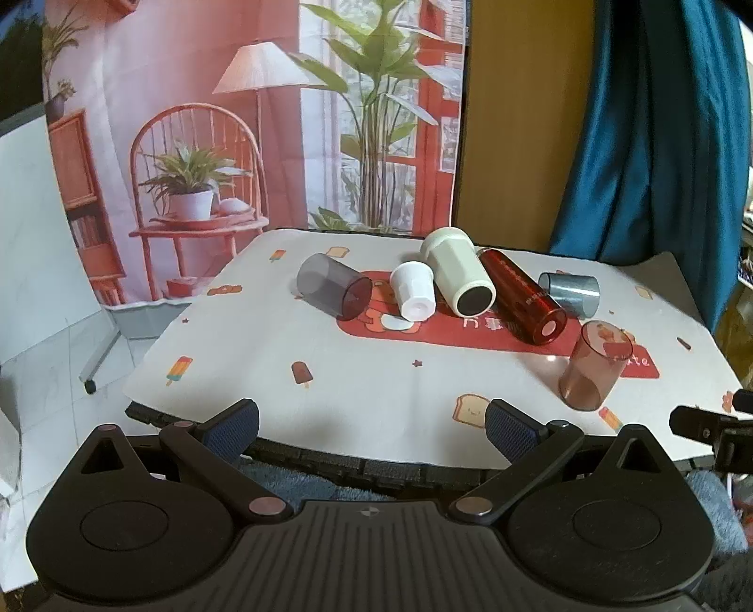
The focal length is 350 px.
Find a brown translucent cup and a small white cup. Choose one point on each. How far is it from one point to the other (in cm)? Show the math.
Brown translucent cup: pixel (602, 351), depth ≈ 30.7 cm
Small white cup: pixel (412, 281), depth ≈ 47.0 cm
Difference in the image plane ≈ 20.4 cm
Depth difference = 47.0 − 30.7 = 16.3 cm
Straight-line distance = √(difference in the image plane² + depth difference²) = √(20.4² + 16.3²) = 26.1 cm
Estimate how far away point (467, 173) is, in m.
0.791
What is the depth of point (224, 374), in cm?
39.2
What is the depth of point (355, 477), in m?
0.301
